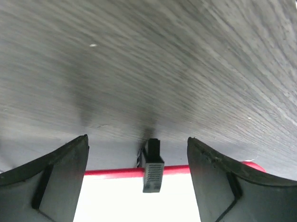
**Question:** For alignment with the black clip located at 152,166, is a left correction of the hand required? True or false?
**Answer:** false

